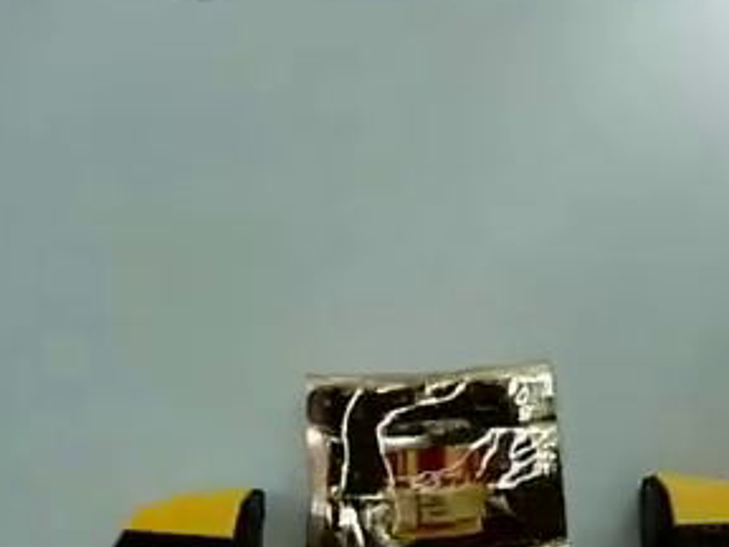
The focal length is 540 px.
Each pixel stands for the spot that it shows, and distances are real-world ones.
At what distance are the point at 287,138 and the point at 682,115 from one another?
14.8 centimetres

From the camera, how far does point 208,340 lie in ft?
0.502

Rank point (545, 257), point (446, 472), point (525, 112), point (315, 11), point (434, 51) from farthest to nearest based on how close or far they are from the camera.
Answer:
1. point (315, 11)
2. point (434, 51)
3. point (525, 112)
4. point (545, 257)
5. point (446, 472)

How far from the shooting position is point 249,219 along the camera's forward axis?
0.171m

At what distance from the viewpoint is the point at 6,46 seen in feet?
0.876

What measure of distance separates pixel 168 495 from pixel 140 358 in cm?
4.3

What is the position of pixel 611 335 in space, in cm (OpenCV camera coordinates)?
(6.8, 1.8, 13.6)

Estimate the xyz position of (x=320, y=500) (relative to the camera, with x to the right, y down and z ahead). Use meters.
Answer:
(-0.012, 0.057, 0.126)

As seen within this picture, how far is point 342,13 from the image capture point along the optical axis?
21.9 centimetres

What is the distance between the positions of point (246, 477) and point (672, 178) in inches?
6.37

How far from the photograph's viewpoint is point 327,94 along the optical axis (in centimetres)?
19.4

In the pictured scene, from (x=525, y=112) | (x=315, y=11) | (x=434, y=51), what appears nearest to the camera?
(x=525, y=112)

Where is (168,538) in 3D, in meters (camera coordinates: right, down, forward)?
(-0.038, 0.050, 0.088)

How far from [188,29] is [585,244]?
0.673 ft

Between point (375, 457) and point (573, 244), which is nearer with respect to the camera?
point (375, 457)

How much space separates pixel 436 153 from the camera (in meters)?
0.174

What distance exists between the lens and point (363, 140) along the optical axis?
181 millimetres

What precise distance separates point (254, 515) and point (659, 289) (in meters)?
0.125

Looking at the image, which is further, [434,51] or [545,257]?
[434,51]

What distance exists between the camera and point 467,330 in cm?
14.4

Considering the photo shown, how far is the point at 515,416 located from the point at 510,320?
0.090 feet

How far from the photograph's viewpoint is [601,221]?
0.154 m

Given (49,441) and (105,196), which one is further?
(105,196)
